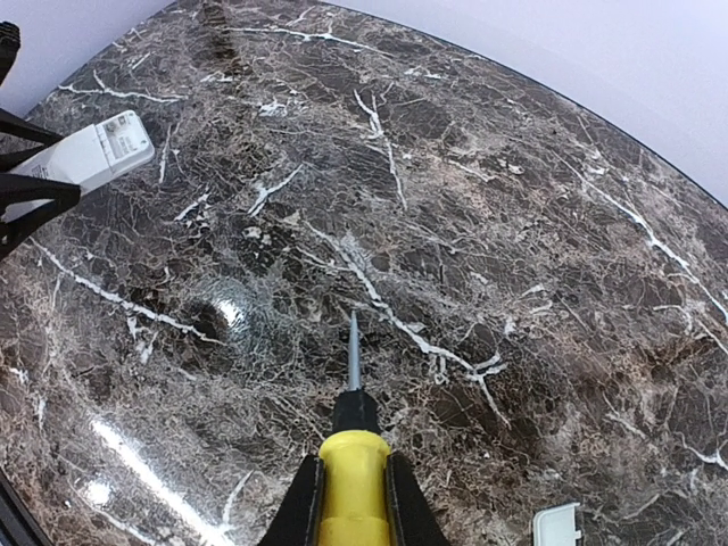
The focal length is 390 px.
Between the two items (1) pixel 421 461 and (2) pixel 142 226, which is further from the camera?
(2) pixel 142 226

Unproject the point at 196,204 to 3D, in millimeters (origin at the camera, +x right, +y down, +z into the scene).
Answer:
(-146, -65, 338)

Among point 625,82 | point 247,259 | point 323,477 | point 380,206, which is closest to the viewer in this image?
point 323,477

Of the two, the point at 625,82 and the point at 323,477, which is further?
the point at 625,82

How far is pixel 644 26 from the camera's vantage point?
0.964 ft

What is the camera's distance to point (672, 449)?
0.769 feet

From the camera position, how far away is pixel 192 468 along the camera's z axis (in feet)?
0.790

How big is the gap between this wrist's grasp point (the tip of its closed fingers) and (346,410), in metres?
0.017

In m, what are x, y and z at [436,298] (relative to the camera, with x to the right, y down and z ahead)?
(0.064, 0.019, 0.298)

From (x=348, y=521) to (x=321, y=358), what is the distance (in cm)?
20.9

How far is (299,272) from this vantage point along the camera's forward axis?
307 millimetres

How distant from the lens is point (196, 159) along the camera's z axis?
1.187 feet

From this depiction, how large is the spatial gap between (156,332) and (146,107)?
29.5cm

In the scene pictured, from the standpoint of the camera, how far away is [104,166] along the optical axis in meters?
0.226

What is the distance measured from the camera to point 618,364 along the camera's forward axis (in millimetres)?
270

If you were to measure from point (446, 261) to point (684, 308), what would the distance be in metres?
0.258

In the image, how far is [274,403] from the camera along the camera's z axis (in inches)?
10.38

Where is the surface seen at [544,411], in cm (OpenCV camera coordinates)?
(14.4, 10.3, 25.8)

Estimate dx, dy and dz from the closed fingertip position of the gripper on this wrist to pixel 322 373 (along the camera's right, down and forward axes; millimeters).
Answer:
(-23, 19, 180)

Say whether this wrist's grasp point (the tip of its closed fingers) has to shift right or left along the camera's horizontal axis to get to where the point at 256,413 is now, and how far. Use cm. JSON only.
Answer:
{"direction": "left", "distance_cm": 6.9}

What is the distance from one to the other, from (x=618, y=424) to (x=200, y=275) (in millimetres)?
365

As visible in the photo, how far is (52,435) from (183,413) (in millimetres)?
134

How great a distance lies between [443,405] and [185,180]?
1.004 ft

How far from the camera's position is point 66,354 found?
0.274 meters

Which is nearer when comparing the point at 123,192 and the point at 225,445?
the point at 225,445

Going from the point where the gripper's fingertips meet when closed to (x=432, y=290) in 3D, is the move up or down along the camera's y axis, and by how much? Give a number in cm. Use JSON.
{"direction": "up", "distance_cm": 3.9}

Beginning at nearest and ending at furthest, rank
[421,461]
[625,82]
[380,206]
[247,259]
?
1. [421,461]
2. [247,259]
3. [380,206]
4. [625,82]
